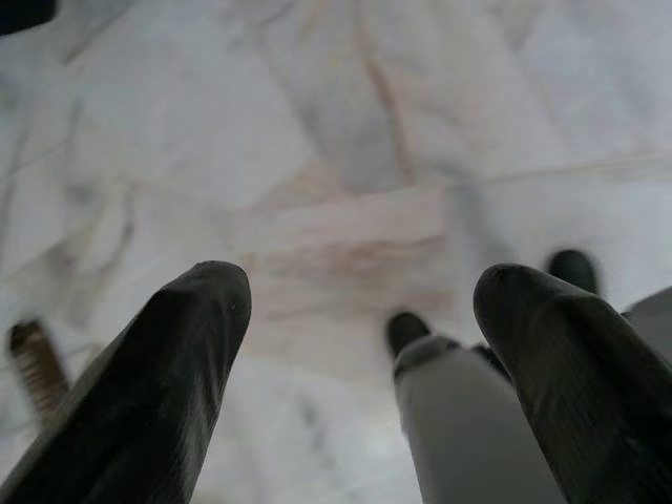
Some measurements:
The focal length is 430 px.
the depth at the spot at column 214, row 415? 3.2 in
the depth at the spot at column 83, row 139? 32.7 in
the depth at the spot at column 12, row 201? 33.0 in
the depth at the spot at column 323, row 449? 25.9 in
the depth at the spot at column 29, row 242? 32.4 in
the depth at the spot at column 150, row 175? 31.3 in
